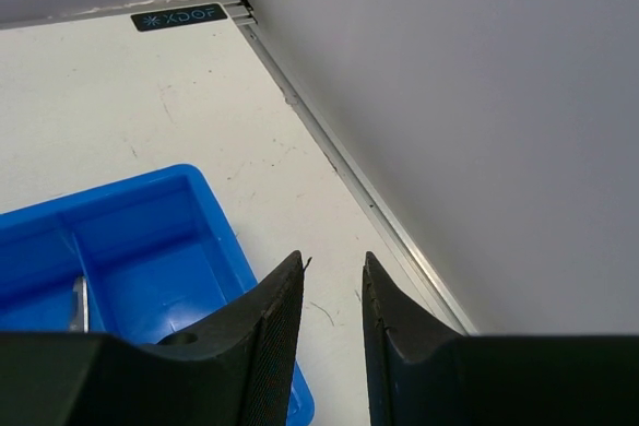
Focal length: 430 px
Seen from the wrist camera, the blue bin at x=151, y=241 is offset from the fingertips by fifteen centimetres left.
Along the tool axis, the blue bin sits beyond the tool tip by twelve centimetres.
